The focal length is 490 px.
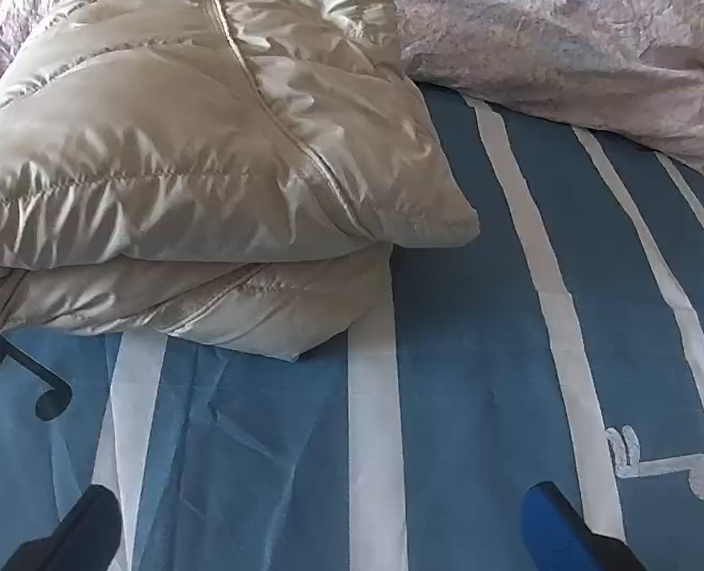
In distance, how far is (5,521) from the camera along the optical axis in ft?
0.58

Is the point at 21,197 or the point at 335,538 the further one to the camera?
the point at 335,538

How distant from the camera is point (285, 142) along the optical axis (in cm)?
20.2

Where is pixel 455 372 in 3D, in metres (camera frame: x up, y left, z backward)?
(-0.048, -0.059, -0.269)

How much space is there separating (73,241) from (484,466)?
22.3 centimetres

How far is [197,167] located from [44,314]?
0.374ft

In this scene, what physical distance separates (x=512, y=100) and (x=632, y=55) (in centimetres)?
15.2

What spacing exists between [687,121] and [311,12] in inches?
18.81

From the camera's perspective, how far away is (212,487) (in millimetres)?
210

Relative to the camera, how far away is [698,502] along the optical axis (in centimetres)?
23.0

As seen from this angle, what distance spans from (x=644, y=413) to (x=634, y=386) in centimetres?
2.0

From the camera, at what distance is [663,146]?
0.50 meters

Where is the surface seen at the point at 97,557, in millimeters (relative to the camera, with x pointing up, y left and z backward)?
(-58, 56, -83)

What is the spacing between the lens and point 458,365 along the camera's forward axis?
0.892 ft

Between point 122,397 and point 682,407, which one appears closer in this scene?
point 122,397

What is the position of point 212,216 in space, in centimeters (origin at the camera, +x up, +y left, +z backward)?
(2.8, 5.5, -18.7)

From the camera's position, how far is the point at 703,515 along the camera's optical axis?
225 mm

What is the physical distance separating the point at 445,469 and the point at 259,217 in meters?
0.15

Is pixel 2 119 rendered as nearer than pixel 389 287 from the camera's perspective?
Yes

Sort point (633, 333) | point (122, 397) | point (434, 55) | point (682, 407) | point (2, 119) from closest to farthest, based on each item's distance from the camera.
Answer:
point (2, 119) < point (122, 397) < point (682, 407) < point (633, 333) < point (434, 55)

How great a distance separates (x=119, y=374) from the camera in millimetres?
241

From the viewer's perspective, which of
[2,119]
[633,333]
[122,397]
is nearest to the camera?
[2,119]

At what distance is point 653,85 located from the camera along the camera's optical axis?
443 mm
